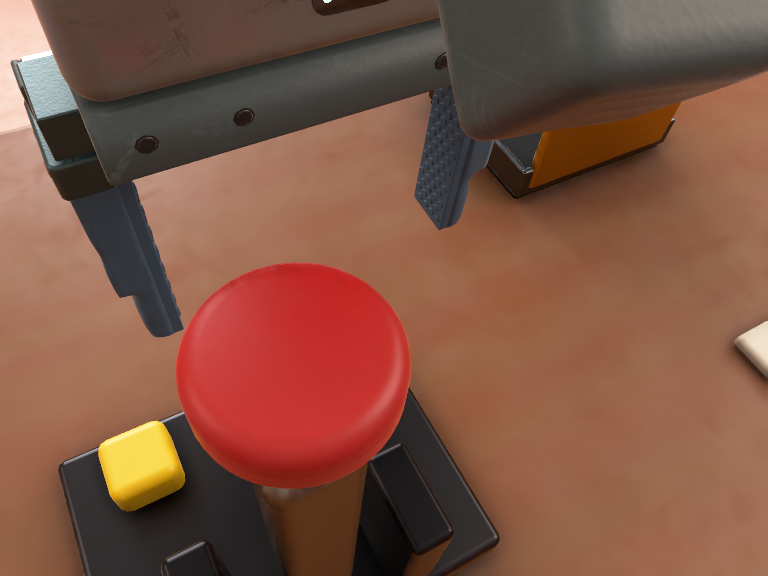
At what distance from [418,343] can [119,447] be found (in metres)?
0.158

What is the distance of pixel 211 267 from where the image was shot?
36.2cm

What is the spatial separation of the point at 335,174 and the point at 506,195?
115mm

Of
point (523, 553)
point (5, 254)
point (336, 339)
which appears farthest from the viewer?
point (5, 254)

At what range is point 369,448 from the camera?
0.090 metres

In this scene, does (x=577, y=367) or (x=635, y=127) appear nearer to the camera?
(x=577, y=367)

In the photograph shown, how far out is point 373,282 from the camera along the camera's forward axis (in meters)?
0.364

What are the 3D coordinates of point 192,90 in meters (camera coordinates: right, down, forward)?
(-0.037, -0.039, 0.121)

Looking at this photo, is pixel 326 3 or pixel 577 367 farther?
pixel 577 367

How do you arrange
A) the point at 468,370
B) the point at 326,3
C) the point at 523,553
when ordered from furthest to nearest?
the point at 468,370
the point at 523,553
the point at 326,3

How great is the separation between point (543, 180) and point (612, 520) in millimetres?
210

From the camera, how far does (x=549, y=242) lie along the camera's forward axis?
392mm

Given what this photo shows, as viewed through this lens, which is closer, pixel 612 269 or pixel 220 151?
pixel 220 151

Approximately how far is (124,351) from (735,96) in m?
0.488

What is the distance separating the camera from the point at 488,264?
0.378 m

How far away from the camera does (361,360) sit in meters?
0.093

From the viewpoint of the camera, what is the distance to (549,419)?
0.321 m

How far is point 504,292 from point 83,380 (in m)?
0.234

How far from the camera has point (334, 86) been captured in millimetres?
139

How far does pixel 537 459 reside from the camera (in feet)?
1.011

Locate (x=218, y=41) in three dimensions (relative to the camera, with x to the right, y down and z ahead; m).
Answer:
(-0.031, -0.046, 0.115)

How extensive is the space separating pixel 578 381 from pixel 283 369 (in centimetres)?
27.5

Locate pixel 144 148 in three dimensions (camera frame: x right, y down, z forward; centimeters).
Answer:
(-4.9, -2.8, 12.6)
